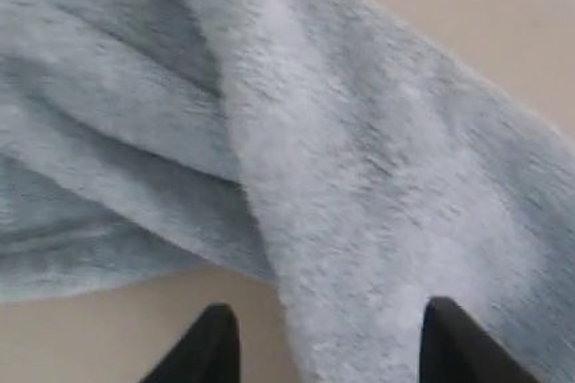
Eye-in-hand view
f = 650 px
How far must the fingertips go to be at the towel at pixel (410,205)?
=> around 8.8 centimetres
